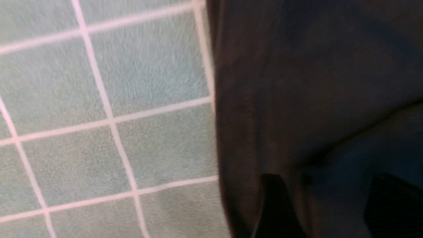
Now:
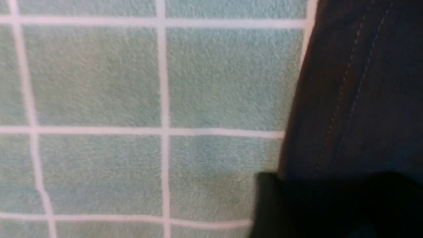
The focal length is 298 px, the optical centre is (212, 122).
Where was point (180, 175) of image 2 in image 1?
[154, 222]
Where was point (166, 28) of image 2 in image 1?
[116, 124]
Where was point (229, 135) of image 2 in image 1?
[182, 185]
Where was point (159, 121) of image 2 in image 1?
[129, 186]
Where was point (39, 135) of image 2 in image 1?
[50, 213]
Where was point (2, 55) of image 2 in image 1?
[13, 165]
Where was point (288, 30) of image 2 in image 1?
[201, 105]
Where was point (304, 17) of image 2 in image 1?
[208, 94]
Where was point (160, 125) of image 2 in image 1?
[130, 189]
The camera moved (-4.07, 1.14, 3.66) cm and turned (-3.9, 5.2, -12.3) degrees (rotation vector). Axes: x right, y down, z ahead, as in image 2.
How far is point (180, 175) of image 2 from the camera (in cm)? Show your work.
In image 1: (154, 222)
Lens distortion: small
Corrected for the turn = (154, 222) rotated by (3.9, -5.2, 12.3) degrees = (109, 185)
Disparity in x = 109 − 180 = -71 px
Pixels from centre = 109 − 212 = -103 px
Depth = (focal length × move right − pixels from centre × move ahead) / disparity = (298 × (-4.07) − (-103) × 3.66) / (-71) = (-1212.86 − (-376.98)) / (-71) = -835.88 / (-71) = 11.8 cm
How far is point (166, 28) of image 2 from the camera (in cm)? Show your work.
In image 1: (116, 124)
Lens distortion: small
Corrected for the turn = (116, 124) rotated by (3.9, -5.2, 12.3) degrees = (89, 79)
Disparity in x = 89 − 166 = -77 px
Pixels from centre = 89 − 212 = -123 px
Depth = (focal length × move right − pixels from centre × move ahead) / disparity = (298 × (-4.07) − (-123) × 3.66) / (-77) = (-1212.86 − (-450.18)) / (-77) = -762.68 / (-77) = 9.9 cm
